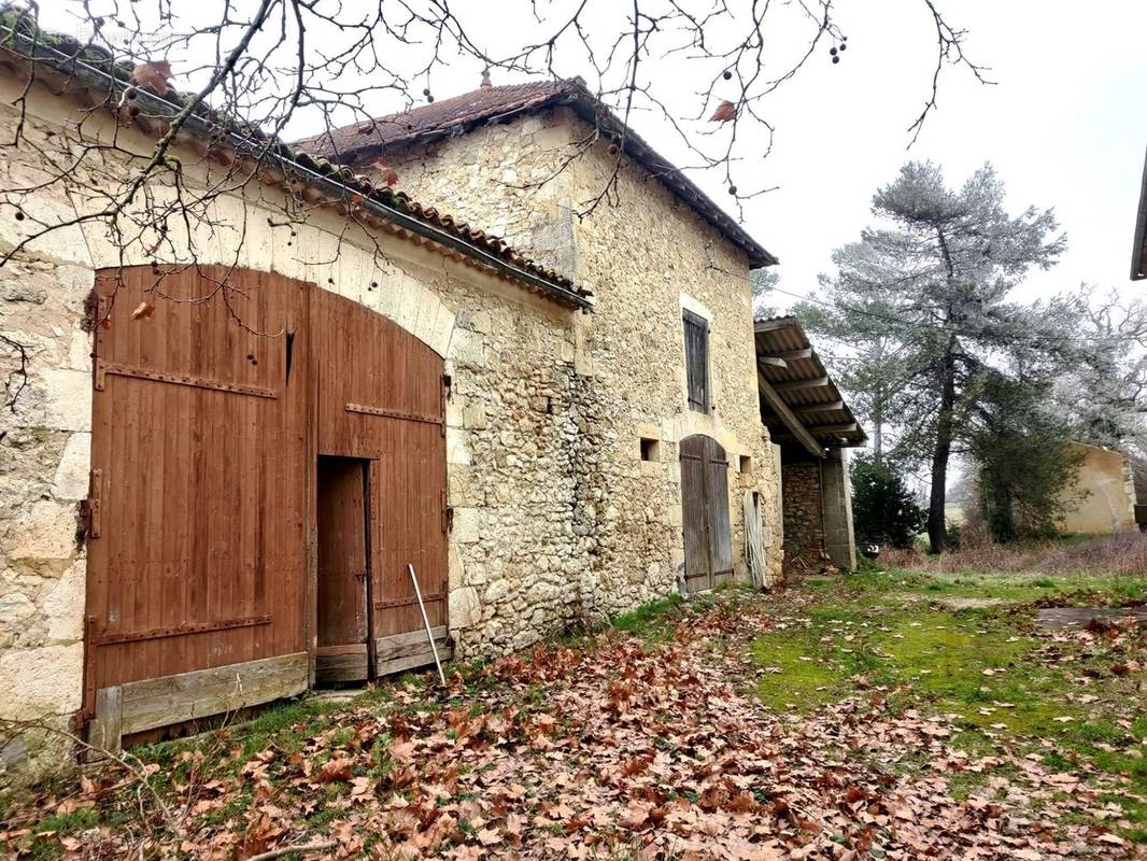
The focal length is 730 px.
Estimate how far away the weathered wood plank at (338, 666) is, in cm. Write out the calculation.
Edge pixels: (316, 663), (368, 663)
Actual size ~ 38.5 cm
Size in pixels = 368 - 316 = 52 px
Depth = focal length * actual size / size in pixels = 730 * 38.5 / 52 = 540.5 cm
